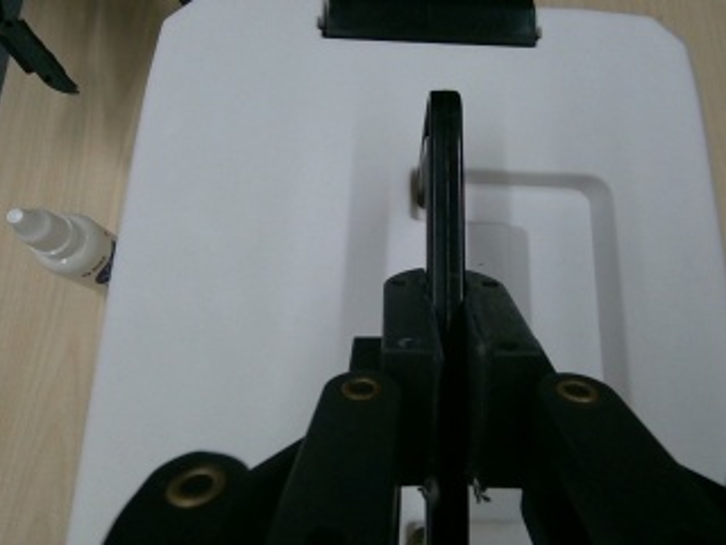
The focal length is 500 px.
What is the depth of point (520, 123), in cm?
15.2
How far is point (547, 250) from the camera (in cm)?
14.1
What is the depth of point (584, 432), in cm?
6.1
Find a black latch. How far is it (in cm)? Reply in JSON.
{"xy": [466, 28], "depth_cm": 15.4}
